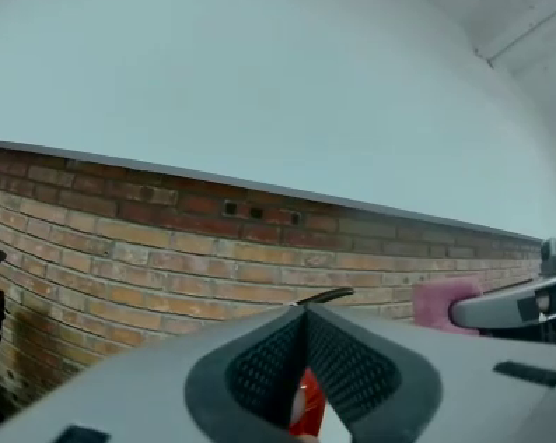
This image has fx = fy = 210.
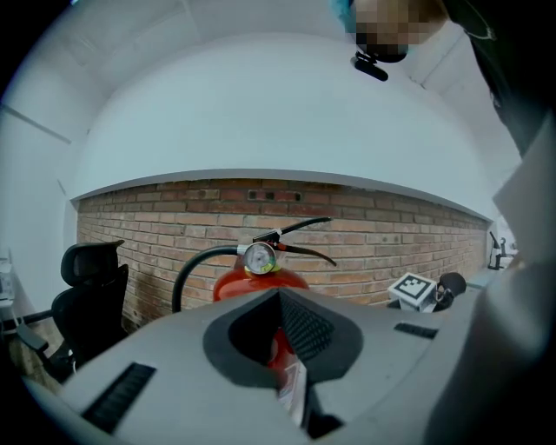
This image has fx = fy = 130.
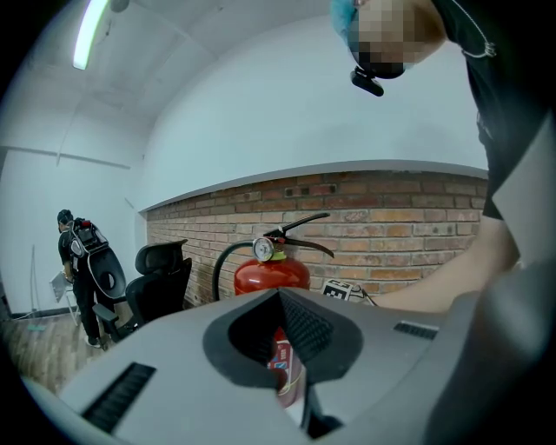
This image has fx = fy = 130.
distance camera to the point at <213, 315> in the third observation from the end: 58cm.
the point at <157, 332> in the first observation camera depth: 54cm.
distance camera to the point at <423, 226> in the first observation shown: 74cm.
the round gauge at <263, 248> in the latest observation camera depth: 20cm.
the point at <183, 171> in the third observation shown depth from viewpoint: 76cm.
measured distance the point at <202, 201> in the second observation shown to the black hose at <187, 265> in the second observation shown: 49cm.
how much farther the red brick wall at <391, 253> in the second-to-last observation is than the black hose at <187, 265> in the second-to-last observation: 38cm.
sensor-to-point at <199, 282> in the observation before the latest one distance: 53cm.
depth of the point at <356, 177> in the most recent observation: 48cm.
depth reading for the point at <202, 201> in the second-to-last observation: 56cm.
